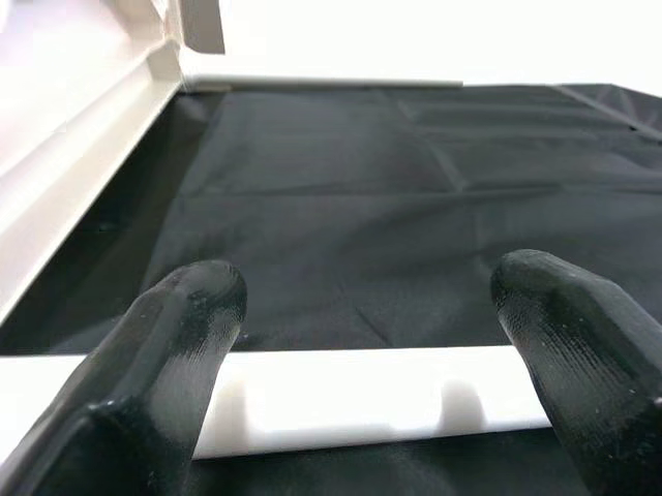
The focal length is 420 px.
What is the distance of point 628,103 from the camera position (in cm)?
57.7

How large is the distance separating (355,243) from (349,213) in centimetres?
3.7

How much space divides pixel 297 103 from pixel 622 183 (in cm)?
34.1

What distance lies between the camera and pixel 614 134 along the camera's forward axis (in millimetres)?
469

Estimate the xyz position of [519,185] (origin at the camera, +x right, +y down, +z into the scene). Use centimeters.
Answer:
(15.4, -5.1, 34.5)

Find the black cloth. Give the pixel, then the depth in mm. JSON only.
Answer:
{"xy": [413, 208], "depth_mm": 300}

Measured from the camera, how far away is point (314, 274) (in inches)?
9.08

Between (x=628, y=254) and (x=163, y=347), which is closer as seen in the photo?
(x=163, y=347)

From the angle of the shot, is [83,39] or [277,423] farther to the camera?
[83,39]

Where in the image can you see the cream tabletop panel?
(72, 144)

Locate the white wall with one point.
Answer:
[434, 36]

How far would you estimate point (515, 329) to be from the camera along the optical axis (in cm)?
9.3

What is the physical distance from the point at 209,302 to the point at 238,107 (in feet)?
1.455

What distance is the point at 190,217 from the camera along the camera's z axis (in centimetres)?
27.9

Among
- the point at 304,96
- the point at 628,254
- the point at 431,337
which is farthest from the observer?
the point at 304,96

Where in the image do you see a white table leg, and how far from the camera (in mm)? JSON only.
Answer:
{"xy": [352, 398], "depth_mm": 142}

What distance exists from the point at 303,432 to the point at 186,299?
0.269 ft

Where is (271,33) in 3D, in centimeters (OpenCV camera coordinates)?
(-8.0, -28.5, 56.2)

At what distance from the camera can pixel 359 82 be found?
58.7 cm

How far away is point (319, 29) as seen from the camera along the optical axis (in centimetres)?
56.7

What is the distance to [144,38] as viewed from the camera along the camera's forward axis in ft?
1.414
